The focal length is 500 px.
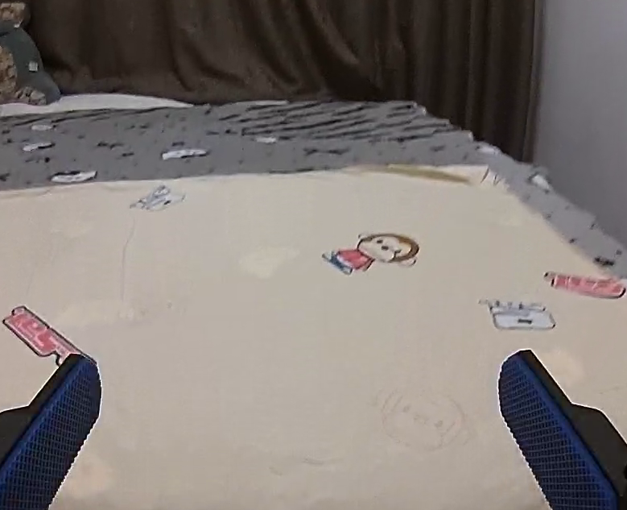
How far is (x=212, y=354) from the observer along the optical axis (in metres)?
0.423

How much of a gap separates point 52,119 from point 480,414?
1491 millimetres

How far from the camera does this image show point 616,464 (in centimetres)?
7.0

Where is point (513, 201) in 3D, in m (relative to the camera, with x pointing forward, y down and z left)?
(0.738, -0.082, -0.316)

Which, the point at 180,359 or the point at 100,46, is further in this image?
the point at 100,46

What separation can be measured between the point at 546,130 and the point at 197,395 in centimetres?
198.1

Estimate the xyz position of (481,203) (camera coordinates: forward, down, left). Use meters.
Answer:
(0.736, -0.077, -0.261)

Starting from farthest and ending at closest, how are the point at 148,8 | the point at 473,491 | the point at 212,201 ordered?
1. the point at 148,8
2. the point at 212,201
3. the point at 473,491

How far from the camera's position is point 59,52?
1665 millimetres

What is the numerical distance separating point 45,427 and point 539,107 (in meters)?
2.214

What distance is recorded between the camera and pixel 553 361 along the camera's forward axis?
1.298ft

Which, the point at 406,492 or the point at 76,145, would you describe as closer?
the point at 406,492

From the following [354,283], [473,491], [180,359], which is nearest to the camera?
[473,491]

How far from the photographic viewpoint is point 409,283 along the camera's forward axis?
1.755 feet

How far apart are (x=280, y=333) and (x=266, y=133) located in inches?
32.04

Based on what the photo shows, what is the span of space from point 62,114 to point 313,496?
5.090 feet

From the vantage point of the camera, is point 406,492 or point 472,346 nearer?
point 406,492

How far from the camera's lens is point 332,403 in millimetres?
371

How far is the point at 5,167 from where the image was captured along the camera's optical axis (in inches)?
35.39

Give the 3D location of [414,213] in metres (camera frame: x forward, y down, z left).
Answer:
(0.707, -0.060, -0.146)

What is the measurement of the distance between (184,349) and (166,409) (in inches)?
3.07

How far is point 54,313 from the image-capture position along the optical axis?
18.17 inches

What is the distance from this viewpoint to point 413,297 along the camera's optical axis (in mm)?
508
